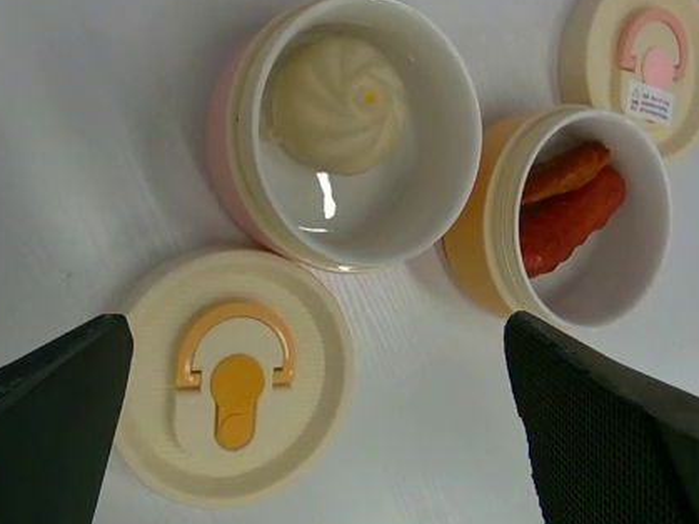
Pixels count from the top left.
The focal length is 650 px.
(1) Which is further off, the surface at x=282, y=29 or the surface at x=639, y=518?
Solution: surface at x=282, y=29
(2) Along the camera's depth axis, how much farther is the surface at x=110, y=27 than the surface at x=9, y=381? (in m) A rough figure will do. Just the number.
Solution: 0.16
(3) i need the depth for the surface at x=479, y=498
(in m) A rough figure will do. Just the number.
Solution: 0.38
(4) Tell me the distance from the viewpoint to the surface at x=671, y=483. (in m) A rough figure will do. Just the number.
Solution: 0.08
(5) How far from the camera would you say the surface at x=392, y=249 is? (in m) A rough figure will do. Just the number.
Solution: 0.28
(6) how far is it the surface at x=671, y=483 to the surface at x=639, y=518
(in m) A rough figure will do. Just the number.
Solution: 0.01
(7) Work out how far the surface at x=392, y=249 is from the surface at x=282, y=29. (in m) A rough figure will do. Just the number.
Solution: 0.10
